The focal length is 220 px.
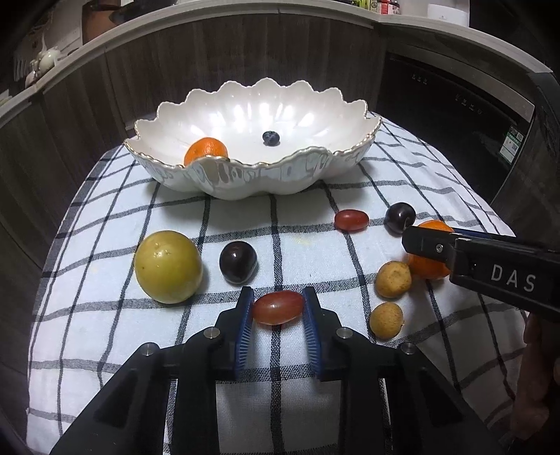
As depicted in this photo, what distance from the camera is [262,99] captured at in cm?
29.8

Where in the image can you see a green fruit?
(168, 271)

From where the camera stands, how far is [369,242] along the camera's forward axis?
0.17 meters

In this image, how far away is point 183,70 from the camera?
0.49 m

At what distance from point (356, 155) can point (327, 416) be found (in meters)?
0.18

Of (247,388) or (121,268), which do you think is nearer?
(247,388)

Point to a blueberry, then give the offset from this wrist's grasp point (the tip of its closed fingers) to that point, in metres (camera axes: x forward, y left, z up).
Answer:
(270, 137), offset (0.112, 0.007, 0.157)

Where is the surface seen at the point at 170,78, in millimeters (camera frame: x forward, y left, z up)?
(503, 350, 526)

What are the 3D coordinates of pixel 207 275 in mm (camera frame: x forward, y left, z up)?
(148, 50, -27)

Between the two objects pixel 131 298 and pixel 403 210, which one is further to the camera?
pixel 403 210

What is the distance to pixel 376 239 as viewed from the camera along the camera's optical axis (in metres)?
0.17

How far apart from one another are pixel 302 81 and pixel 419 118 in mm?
489

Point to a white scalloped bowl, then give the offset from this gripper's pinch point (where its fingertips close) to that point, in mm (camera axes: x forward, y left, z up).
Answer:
[245,182], offset (11, 21, 72)

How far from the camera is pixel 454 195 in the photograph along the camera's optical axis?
19.1cm

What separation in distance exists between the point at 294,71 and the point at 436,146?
529 mm

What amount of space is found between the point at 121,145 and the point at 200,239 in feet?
1.02

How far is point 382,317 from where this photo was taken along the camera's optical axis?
109mm

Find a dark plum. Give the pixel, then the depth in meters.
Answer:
(238, 261), 0.135 meters

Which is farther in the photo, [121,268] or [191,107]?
[191,107]

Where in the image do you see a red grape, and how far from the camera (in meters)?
[278,308], 0.111 meters

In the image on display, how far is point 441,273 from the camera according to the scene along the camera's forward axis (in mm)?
116

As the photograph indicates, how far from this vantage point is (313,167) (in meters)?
0.14
